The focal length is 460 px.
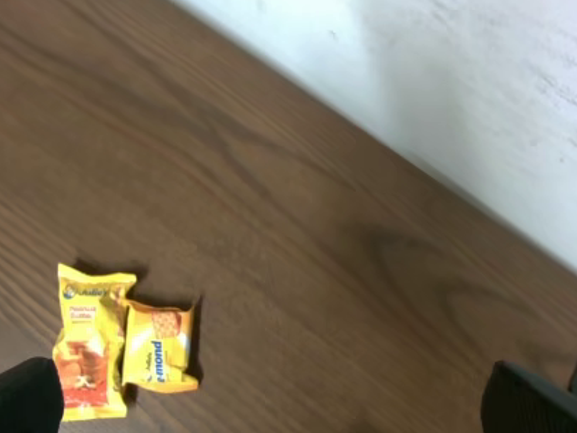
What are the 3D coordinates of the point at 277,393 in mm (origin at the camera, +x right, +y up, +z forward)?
(-10, -155, 402)

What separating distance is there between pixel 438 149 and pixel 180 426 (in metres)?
0.375

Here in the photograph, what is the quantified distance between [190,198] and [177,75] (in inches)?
5.45

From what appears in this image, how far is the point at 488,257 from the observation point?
1.597 feet

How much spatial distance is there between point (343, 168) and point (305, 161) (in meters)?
0.041

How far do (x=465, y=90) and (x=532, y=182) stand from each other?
0.394ft

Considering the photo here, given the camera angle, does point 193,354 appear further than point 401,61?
No

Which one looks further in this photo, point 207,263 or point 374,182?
point 374,182

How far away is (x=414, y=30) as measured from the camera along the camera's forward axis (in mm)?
417

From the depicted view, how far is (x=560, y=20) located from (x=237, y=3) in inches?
12.54

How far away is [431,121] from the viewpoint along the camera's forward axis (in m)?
0.482

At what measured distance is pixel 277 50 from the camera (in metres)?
0.528

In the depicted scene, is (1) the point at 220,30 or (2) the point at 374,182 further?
(1) the point at 220,30

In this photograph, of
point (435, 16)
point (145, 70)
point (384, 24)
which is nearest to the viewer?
point (435, 16)

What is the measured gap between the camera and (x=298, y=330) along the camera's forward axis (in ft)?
1.389

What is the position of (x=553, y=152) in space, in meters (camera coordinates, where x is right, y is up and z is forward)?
(0.243, 0.059, 0.432)

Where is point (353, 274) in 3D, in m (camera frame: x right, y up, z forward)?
(0.063, -0.056, 0.451)

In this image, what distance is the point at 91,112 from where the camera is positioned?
0.450 metres

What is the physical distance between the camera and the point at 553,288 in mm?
490

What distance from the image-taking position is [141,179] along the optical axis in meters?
0.438

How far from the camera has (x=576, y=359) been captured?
46.9cm

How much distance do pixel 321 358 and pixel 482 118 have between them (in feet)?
0.893

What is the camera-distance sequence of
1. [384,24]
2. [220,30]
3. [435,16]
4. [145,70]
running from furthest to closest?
[220,30]
[145,70]
[384,24]
[435,16]
